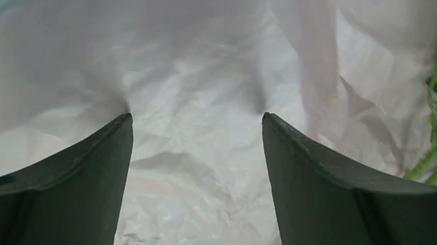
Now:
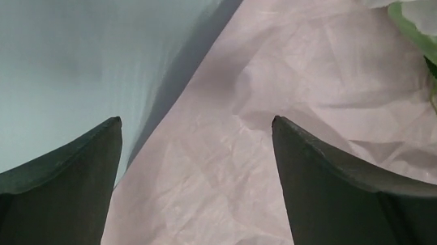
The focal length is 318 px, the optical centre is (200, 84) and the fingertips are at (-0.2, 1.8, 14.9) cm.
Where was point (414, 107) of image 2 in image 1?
[413, 67]
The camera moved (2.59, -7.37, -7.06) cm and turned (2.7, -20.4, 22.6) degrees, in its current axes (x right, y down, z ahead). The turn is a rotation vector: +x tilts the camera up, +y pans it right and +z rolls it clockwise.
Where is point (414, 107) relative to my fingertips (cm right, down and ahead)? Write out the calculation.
In image 1: (413, 67)
Lens distortion: small
Without the rotation = (413, 67) rotated by (-2.7, 20.4, -22.6) degrees = (599, -62)
Disparity in x = 599 - 414 = 185 px
Pixels from centre = 599 - 200 = 399 px
Depth = (focal length · move right - pixels from centre · move ahead) / disparity = (318 · 2.59 - 399 · (-7.06)) / 185 = (823.62 - (-2816.94)) / 185 = 3640.56 / 185 = 19.7 cm
Right of the camera = (x - centre x) · depth / focal length = (414 - 200) · 19.7 / 318 = 13.3 cm
Down from the camera = (y - centre y) · depth / focal length = (107 - 84) · 19.7 / 318 = 1.4 cm
Offset = (right, down, depth) - fingertips = (13.3, 1.4, 19.7) - (-0.2, 1.8, 14.9) = (13.5, -0.4, 4.8) cm
Between the fingers? no
